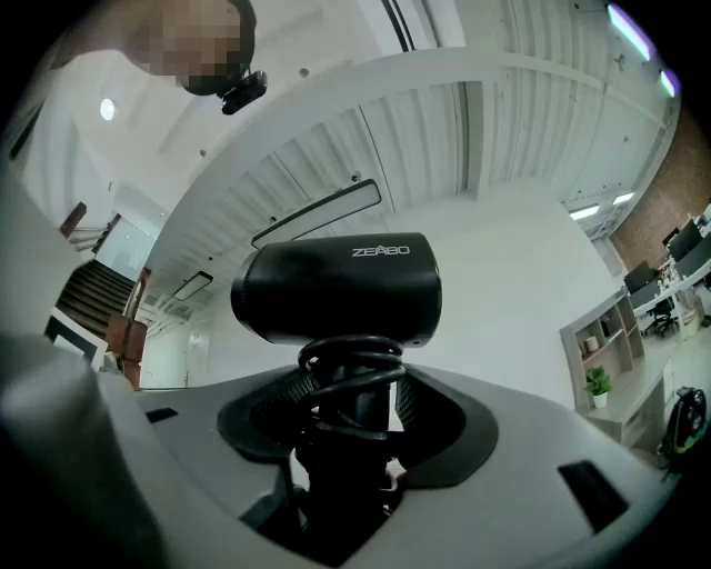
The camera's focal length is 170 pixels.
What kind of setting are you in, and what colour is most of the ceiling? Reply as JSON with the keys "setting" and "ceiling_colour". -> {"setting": "indoor room", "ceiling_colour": "white"}
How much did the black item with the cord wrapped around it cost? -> I can't tell its price from the photo.
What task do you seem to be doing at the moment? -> Gripping a black hair dryer
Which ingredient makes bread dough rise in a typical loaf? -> Yeast
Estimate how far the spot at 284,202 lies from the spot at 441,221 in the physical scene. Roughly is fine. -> 151 cm.
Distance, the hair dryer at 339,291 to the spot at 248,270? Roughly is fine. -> 6 cm.
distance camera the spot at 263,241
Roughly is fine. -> 139 cm.
